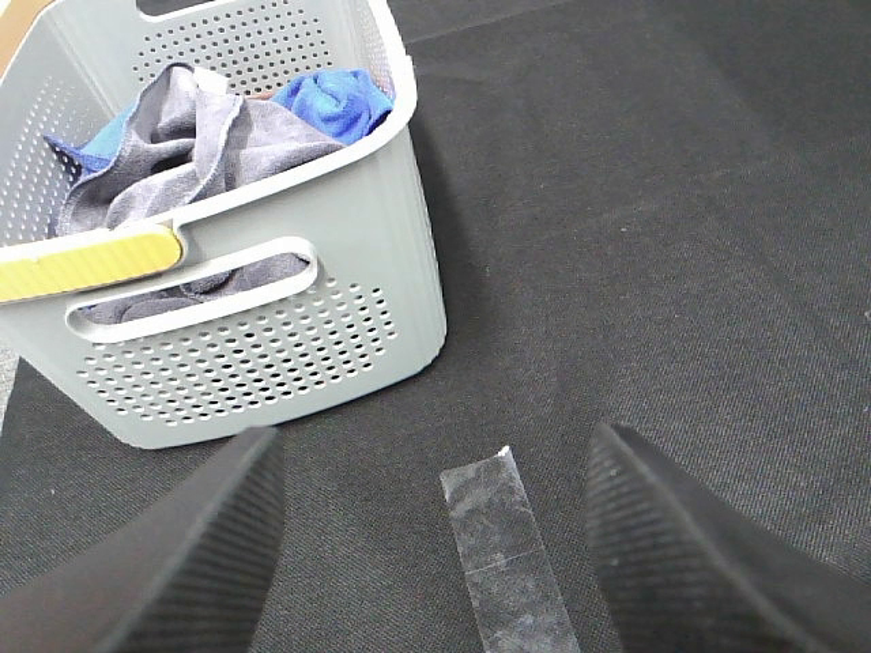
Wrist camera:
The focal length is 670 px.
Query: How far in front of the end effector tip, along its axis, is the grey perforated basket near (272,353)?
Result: Approximately 24.9 cm.
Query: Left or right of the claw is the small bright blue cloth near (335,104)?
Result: My answer: left.
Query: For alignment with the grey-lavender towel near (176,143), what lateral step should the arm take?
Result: Something like 17.2 cm left.
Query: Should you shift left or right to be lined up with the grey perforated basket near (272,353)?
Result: Going by the photo, left.
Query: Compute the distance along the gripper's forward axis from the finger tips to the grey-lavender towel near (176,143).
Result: 37.5 cm more.
